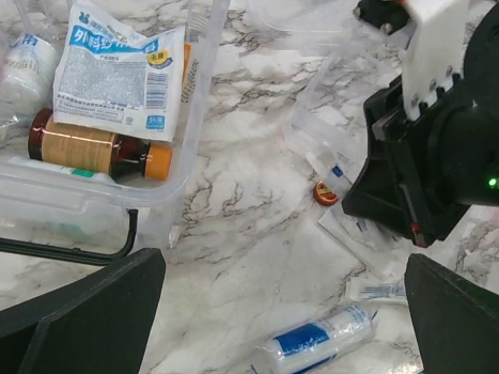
Can you confirm whether the white-and-blue packet is wider than 4 cm?
Yes.
Going by the photo, to move the blue-and-white bandage roll to where the brown bottle at (97,149) is, would you go right or left?
Left.
Would moving the white-and-blue packet left or right bring it to the horizontal centre of the image?
Right.
